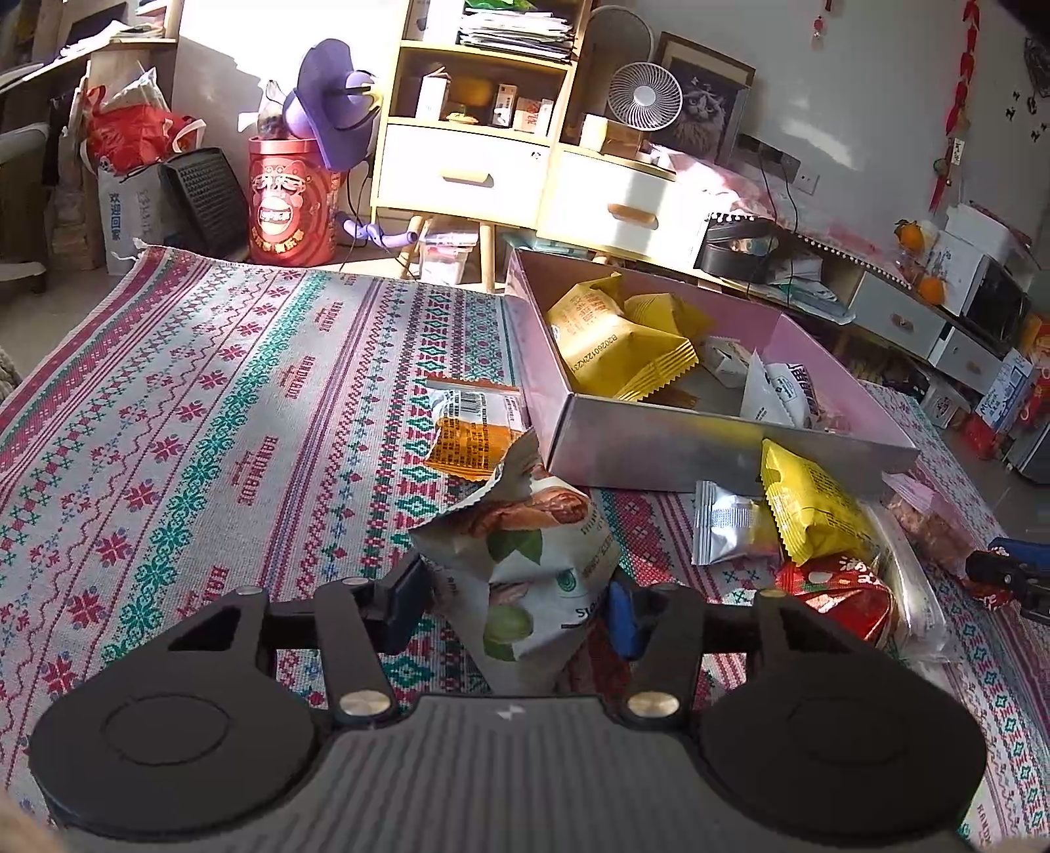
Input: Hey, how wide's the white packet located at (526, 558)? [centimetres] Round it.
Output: 5
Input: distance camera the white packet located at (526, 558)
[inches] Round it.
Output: 5
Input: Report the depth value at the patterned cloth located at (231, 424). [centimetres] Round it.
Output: 20
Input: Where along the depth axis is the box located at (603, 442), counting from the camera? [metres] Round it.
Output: 0.20
